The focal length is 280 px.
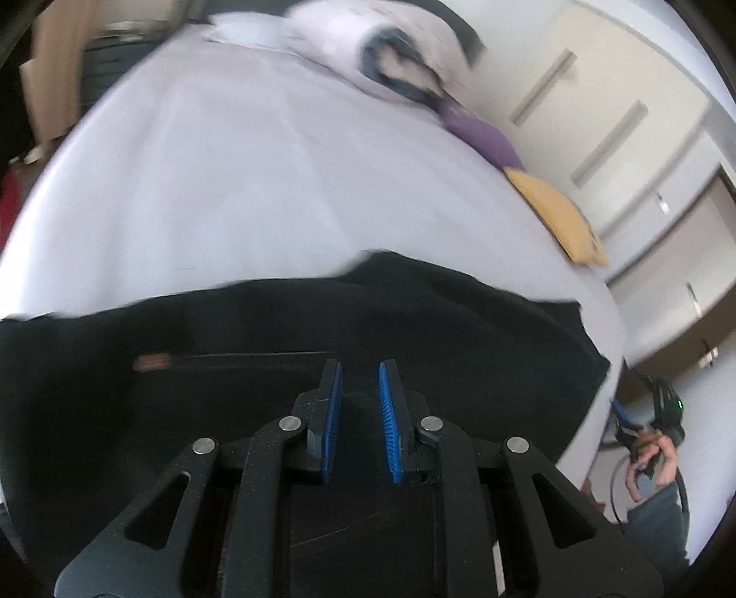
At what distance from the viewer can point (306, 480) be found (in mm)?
62

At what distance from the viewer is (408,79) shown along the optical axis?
806 millimetres

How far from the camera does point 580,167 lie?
172.2 centimetres

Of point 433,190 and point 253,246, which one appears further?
point 433,190

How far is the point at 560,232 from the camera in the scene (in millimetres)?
761

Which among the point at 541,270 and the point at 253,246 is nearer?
the point at 253,246

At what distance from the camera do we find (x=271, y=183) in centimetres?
30.4

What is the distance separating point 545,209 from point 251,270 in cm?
97.0

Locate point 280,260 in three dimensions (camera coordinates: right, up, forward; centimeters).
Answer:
(-7.2, 3.5, 25.1)

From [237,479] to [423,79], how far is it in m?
1.211

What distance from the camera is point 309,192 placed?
1.064 ft

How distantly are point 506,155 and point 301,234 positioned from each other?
105.0 cm

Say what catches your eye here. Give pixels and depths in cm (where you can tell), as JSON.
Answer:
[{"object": "bed", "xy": [229, 184], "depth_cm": 27.3}, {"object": "black pants", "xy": [322, 330]}]

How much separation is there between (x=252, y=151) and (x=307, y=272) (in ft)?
0.672

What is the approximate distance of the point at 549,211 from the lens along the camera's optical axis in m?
0.796

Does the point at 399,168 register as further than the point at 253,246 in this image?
Yes

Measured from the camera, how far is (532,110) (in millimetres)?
1926

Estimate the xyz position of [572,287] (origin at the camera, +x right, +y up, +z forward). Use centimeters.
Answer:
(58.6, 3.3, 63.9)
